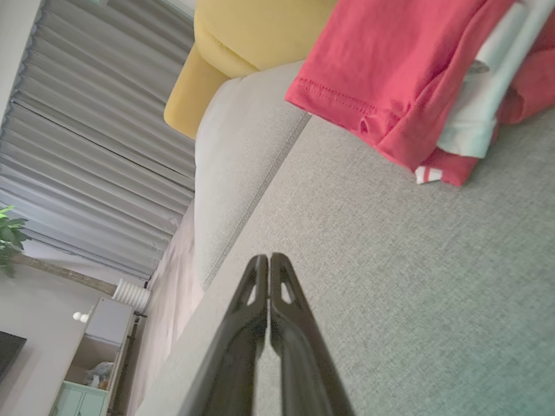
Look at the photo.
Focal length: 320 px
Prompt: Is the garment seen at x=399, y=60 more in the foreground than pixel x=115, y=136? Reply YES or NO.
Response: YES

